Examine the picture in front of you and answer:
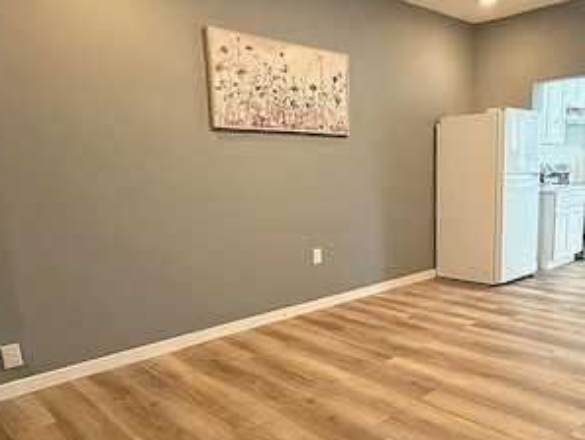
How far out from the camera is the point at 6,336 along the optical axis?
2.74 m

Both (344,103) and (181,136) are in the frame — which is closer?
(181,136)

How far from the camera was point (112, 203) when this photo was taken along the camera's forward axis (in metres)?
3.03

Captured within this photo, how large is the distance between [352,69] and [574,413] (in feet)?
10.1

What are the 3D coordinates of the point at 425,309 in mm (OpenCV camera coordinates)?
(1133, 748, 3753)

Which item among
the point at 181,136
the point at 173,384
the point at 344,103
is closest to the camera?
the point at 173,384

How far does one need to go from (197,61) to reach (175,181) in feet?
2.53

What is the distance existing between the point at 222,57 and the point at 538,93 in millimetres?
3213

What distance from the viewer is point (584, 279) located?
14.1 feet

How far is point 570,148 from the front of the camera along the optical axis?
6.07 metres

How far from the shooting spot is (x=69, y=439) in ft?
7.39

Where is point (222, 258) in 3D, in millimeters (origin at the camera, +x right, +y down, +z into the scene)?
(-429, 286, 3452)

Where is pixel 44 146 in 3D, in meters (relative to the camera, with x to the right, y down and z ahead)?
(-1.23, -0.36, 2.82)

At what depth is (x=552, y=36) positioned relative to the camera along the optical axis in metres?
4.32

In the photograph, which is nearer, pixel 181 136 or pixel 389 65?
pixel 181 136

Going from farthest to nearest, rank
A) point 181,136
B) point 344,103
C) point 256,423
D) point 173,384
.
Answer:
point 344,103
point 181,136
point 173,384
point 256,423

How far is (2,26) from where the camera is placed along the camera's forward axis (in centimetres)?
273

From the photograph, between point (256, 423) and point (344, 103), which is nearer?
point (256, 423)

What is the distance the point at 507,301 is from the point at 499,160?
131cm

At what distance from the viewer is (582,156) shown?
20.4 feet

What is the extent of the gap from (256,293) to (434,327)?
1347 mm

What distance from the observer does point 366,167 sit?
4.18 meters

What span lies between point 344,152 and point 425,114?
3.80ft
